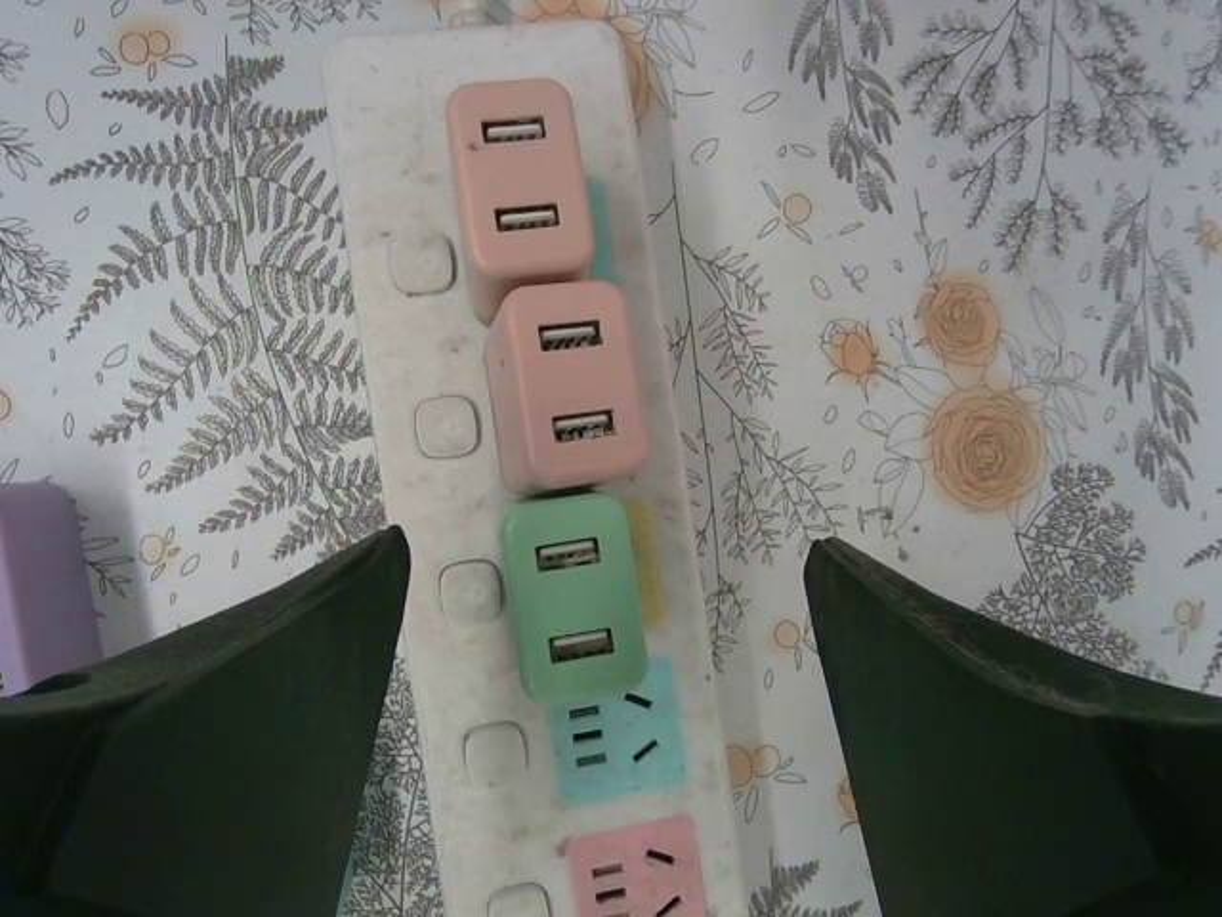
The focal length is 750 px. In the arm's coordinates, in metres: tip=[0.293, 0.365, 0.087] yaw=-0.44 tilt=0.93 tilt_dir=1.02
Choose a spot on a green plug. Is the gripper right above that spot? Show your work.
Green plug: at (575, 593)
Spot straight below the gripper: (606, 552)
Gap right in the image ≈ -0.006 m
Gap up in the image ≈ -0.008 m
Image right, in the arm's axes = (cos(yaw), sin(yaw)) = (cos(-0.44), sin(-0.44)) = (0.905, -0.426)
Image up, in the arm's axes = (-sin(yaw), cos(yaw)) = (0.426, 0.905)
Move = gap right * image right + gap up * image up = -0.006 * (0.905, -0.426) + (-0.008) * (0.426, 0.905) = (-0.009, -0.005) m
Target = tip + move = (0.293, 0.365) + (-0.009, -0.005) = (0.284, 0.360) m
Length of the move = sqrt((-0.009)^2 + (-0.005)^2) = 0.010 m
Lined up (within 0.02 m)? 0.010 < 0.02, so yes
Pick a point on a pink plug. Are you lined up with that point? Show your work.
Pink plug: at (516, 182)
Spot straight below the gripper: (606, 552)
Gap right in the image ≈ -0.018 m
Gap up in the image ≈ 0.072 m
Image right, in the arm's axes = (cos(yaw), sin(yaw)) = (cos(-0.44), sin(-0.44)) = (0.905, -0.426)
Image up, in the arm's axes = (-sin(yaw), cos(yaw)) = (0.426, 0.905)
Move = gap right * image right + gap up * image up = -0.018 * (0.905, -0.426) + 0.072 * (0.426, 0.905) = (0.014, 0.073) m
Target = tip + move = (0.293, 0.365) + (0.014, 0.073) = (0.307, 0.438) m
Length of the move = sqrt(0.014^2 + 0.073^2) = 0.074 m
Lined up (within 0.02 m)? 0.074 >= 0.02, so no
